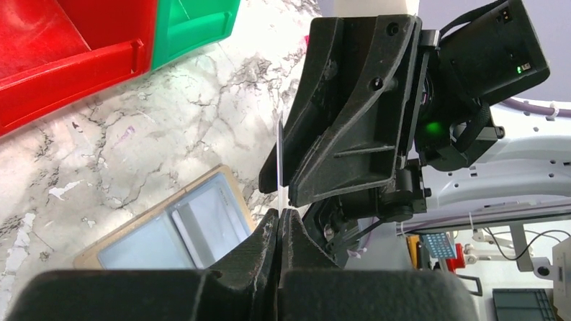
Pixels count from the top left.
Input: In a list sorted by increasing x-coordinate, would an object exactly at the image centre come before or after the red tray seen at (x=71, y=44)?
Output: after
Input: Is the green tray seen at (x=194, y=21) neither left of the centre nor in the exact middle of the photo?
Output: no
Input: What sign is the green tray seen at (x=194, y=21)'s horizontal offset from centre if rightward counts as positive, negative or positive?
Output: negative
